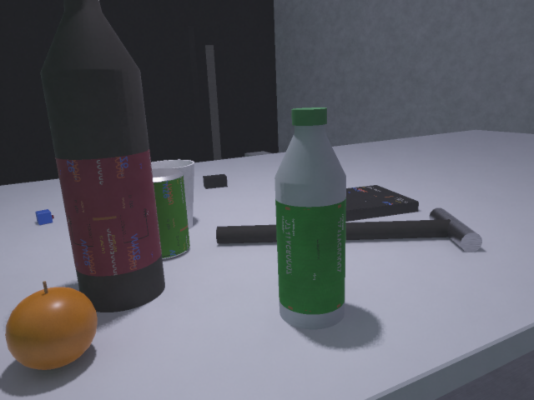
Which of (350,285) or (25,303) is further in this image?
(350,285)

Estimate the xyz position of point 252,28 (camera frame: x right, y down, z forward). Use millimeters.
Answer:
(-142, -1667, 3937)

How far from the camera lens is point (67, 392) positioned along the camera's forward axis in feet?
0.980

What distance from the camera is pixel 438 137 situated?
5.178ft

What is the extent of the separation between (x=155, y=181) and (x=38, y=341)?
0.238 metres

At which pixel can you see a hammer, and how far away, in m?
[370, 231], 0.554 m

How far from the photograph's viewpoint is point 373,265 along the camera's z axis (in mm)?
487

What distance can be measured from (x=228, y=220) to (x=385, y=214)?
0.260 meters

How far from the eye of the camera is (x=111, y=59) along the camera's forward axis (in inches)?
14.13

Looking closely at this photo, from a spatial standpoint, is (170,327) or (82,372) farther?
(170,327)

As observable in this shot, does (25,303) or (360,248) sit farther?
(360,248)

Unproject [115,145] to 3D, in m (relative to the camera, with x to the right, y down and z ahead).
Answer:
(-0.138, -0.050, 0.370)

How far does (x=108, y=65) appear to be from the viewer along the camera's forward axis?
355 mm

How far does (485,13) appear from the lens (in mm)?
2978

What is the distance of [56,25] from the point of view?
8.479 ft

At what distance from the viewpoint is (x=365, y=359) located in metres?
0.321

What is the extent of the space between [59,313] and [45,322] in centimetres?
1.1

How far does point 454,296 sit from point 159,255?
1.012 feet

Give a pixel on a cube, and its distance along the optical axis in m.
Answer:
(43,217), 0.694 m
